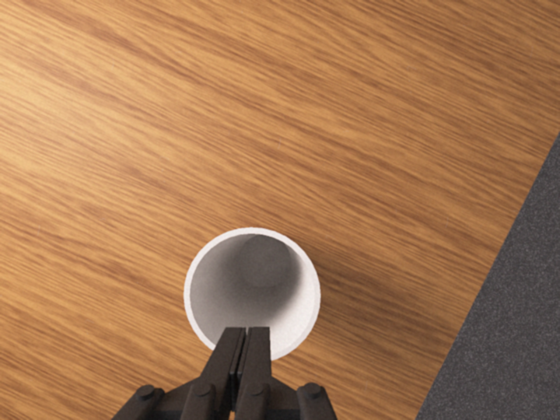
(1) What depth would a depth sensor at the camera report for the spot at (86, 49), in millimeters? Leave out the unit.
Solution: 263
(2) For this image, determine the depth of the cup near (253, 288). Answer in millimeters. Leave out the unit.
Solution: 255
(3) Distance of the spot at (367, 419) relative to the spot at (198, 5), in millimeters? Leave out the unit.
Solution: 382
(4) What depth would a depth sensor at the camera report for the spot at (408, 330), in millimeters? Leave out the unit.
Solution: 264
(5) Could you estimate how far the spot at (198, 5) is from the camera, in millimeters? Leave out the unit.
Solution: 260
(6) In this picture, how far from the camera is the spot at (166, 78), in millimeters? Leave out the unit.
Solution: 262
